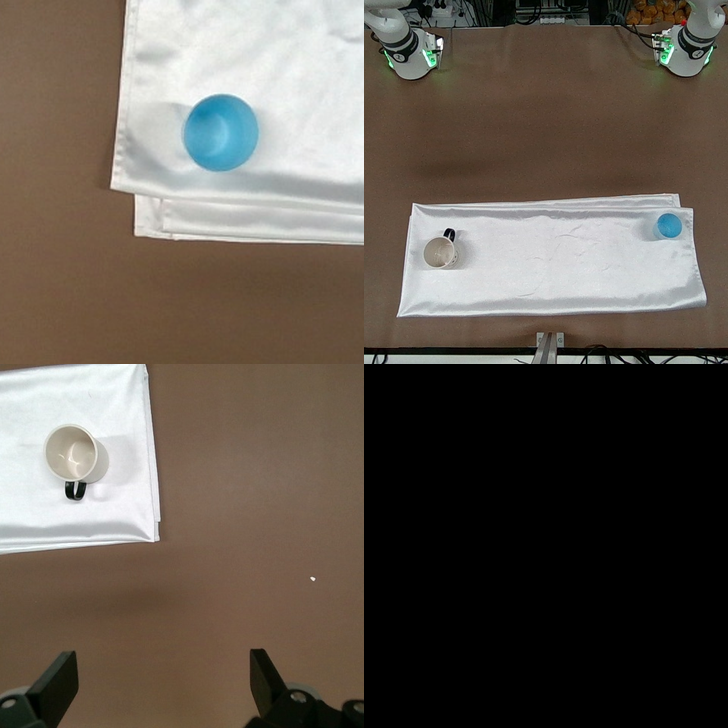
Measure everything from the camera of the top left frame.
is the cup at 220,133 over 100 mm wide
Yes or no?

no

